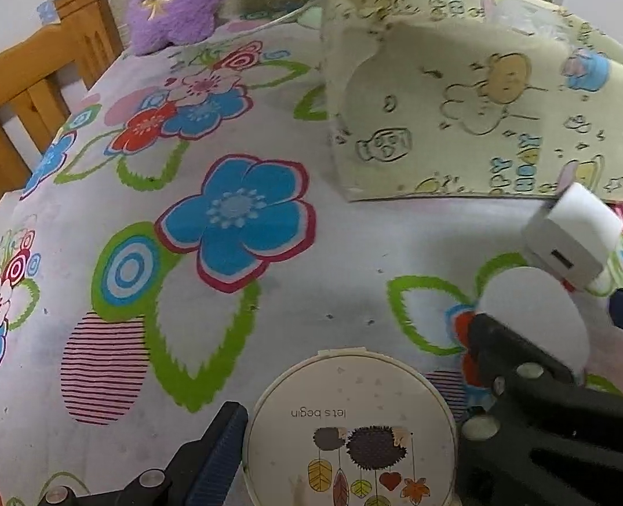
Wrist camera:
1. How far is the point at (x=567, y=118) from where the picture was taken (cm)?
12.5 cm.
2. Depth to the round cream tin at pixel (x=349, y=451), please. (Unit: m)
0.099 m.
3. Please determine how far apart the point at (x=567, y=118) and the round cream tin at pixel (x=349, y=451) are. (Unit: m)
0.167 m.
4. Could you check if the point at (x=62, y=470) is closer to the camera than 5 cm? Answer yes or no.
No.
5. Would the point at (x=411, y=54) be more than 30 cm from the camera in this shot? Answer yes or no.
No.
